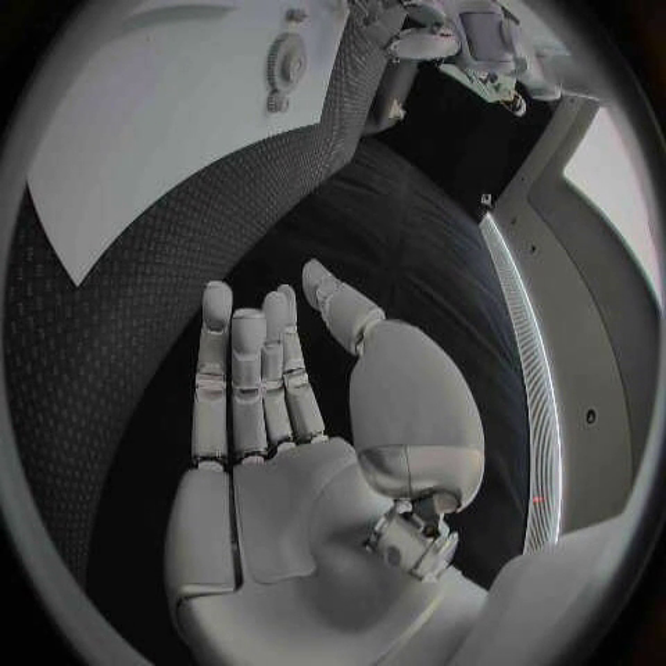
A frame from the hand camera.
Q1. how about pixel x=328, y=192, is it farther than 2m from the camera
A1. no

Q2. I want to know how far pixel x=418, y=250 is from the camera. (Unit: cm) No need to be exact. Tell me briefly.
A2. The distance between the lens and pixel x=418, y=250 is 104cm.

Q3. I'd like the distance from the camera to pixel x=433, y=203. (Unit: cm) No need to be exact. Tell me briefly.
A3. The range from the camera to pixel x=433, y=203 is 147cm.

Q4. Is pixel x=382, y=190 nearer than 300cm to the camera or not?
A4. yes

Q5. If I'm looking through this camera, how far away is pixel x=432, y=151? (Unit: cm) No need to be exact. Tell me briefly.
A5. Pixel x=432, y=151 lies at roughly 163cm from the camera.

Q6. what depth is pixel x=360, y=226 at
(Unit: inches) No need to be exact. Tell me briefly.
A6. Looking through the camera, pixel x=360, y=226 is about 38in away.

